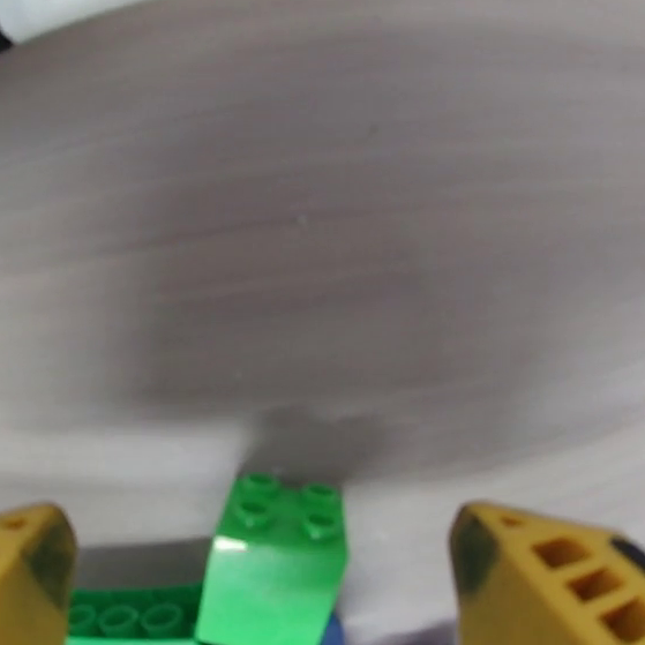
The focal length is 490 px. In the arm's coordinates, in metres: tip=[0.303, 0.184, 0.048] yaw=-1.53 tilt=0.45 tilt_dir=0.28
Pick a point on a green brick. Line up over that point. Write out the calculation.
Green brick: pixel (278, 555)
Going straight down, the gripper lands at: (284, 499)
Gap right in the image ≈ 0.000 m
Gap up in the image ≈ -0.009 m
Image right, in the arm's axes = (cos(yaw), sin(yaw)) = (cos(-1.53), sin(-1.53)) = (0.041, -0.999)
Image up, in the arm's axes = (-sin(yaw), cos(yaw)) = (0.999, 0.041)
Move = gap right * image right + gap up * image up = 0.000 * (0.041, -0.999) + (-0.009) * (0.999, 0.041) = (-0.009, 0.000) m
Target = tip + move = (0.303, 0.184) + (-0.009, 0.000) = (0.294, 0.184) m
Length of the move = sqrt((-0.009)^2 + 0.000^2) = 0.009 m
Already lined up (within 0.02 m)? 0.009 < 0.02, so yes
